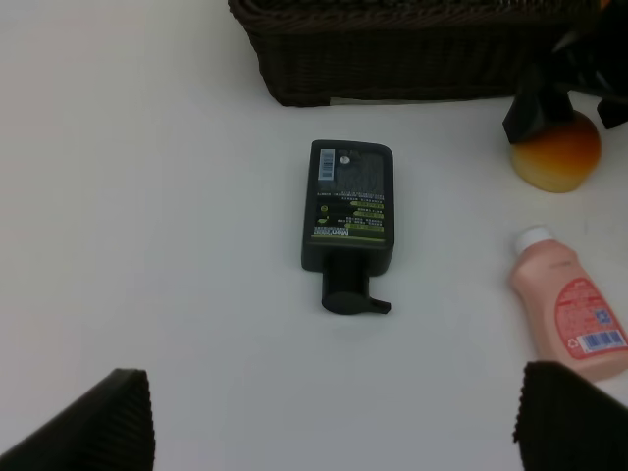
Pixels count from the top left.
Give the coordinates of the pink bottle relative to where the fingertips meet when the gripper is closed, in centimetres, camera axes x right, y down, z forward.
Answer:
(15.9, 2.8, 25.1)
